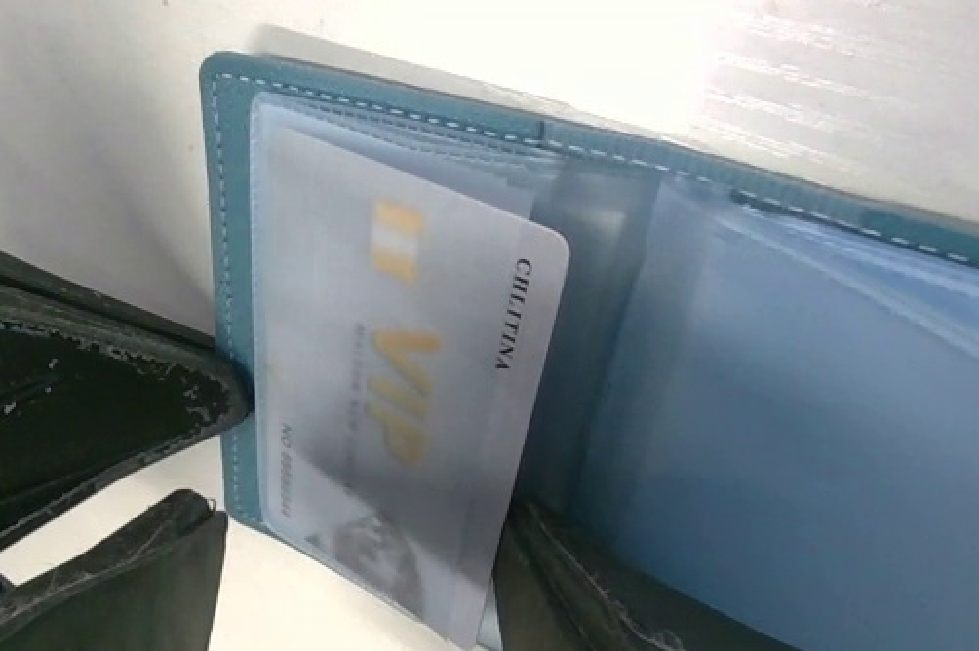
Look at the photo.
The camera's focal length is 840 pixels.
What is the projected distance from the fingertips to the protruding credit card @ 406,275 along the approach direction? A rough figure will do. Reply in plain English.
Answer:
The protruding credit card lies ahead of the gripper tips, along the gripper axis, by 20 millimetres.
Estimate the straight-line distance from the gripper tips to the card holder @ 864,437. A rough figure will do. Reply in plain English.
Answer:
The gap between the jaw tips and the card holder @ 864,437 is about 80 millimetres.
